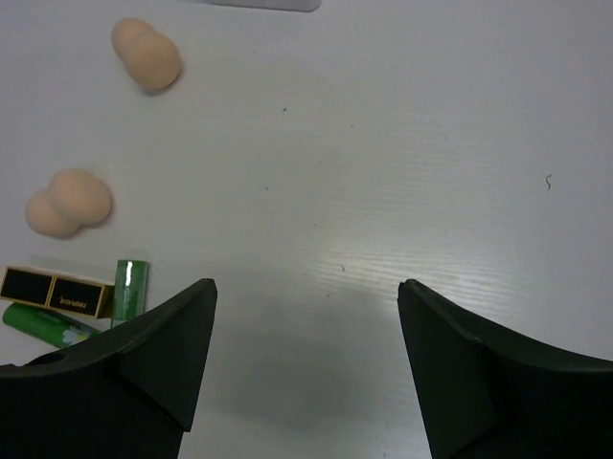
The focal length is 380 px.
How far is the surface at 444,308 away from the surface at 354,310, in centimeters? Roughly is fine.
That's roughly 14 centimeters.
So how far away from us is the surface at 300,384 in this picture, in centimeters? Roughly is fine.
Around 24 centimeters.
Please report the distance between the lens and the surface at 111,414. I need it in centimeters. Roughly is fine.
Maybe 7 centimeters.
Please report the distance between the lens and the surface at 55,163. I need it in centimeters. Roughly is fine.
28 centimeters from the camera.
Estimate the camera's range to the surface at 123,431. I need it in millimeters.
Around 77 millimeters.
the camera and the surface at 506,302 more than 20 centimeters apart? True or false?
true
